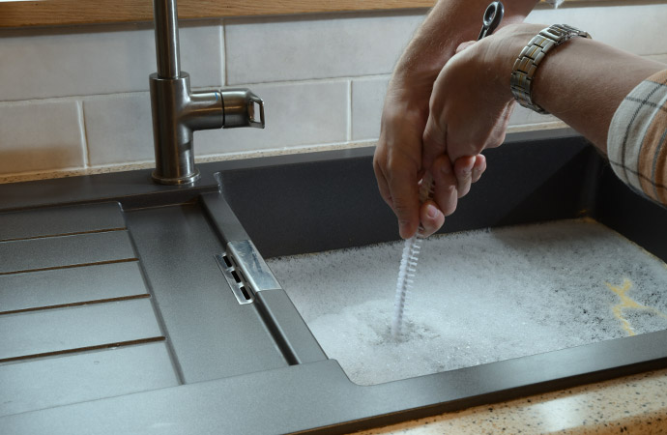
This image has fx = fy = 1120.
Next: overall length of the white tile near <280, 131>. (Unit: m) Number only. Answer: 0.293
teleop here, will the metal drain insert near <246, 271> fit between the pads at 0.03 m open? Answer: No
how far is it the metal watch bracelet near <535, 60> to the metal drain insert near <246, 271>
(Unit: m) Number only. Answer: 0.314
Give me the width of the metal watch bracelet, please. (Unit: m) Number only. Answer: 0.017
Distance of the metal watch bracelet from the lens, in m? Number only. Answer: 0.853
